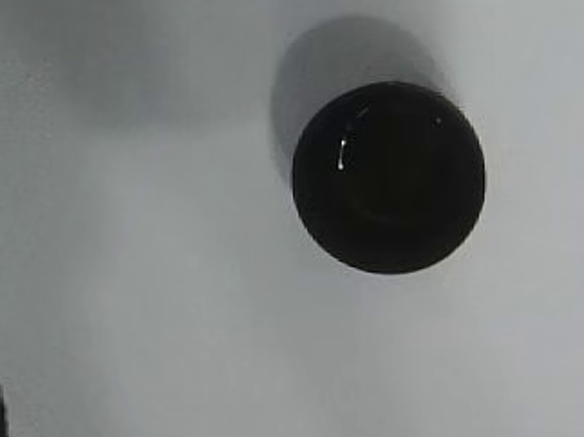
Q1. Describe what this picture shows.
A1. A glossy, dark round object, possibly a cup or bowl, sits on a plain pale surface and casts a soft grey shadow.

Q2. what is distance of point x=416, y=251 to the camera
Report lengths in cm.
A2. Point x=416, y=251 has a depth from the camera of 23.1 centimeters.

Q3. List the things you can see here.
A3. I can see a shiny black round object, its shadow, a plain whitish surface and a bit of something dark at the lower left edge.

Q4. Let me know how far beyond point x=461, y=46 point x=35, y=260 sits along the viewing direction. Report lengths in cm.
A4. How much farther point x=35, y=260 is than point x=461, y=46 from the camera: 4.4 centimeters.

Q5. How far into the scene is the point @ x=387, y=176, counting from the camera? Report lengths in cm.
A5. The camera sees the point @ x=387, y=176 at a depth of 23.7 centimeters.

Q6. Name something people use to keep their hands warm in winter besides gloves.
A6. Mittens

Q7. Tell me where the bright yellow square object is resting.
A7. The object resting on the pale surface is round and black, not square and yellow.

